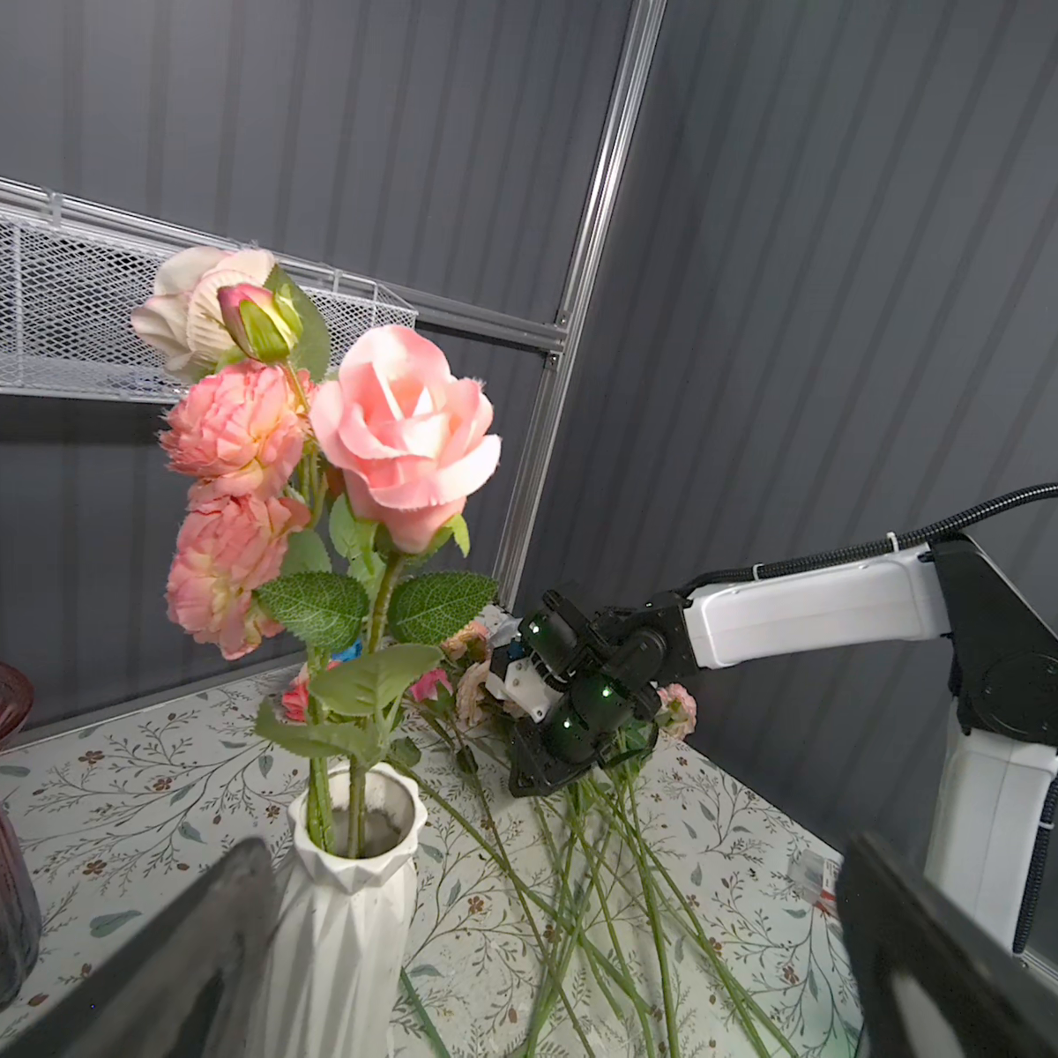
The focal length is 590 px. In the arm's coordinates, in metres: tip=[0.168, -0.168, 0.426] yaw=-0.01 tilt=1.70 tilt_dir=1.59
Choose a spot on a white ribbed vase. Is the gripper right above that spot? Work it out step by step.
White ribbed vase: at (350, 924)
Where the gripper would land: below the picture
Error right in the picture ≈ -0.052 m
Error up in the picture ≈ 0.150 m
Picture right, in the arm's axes = (cos(yaw), sin(yaw)) = (cos(-0.01), sin(-0.01)) = (1.000, -0.010)
Picture up, in the arm's axes = (-sin(yaw), cos(yaw)) = (0.010, 1.000)
Move = error right × picture right + error up × picture up = -0.052 × (1.000, -0.010) + 0.150 × (0.010, 1.000) = (-0.050, 0.151) m
Goal = tip + move = (0.168, -0.168) + (-0.050, 0.151) = (0.118, -0.017) m
Length of the move = √((-0.050)² + 0.151²) = 0.159 m
Lined up (within 0.02 m)? 0.159 ≥ 0.02, so no
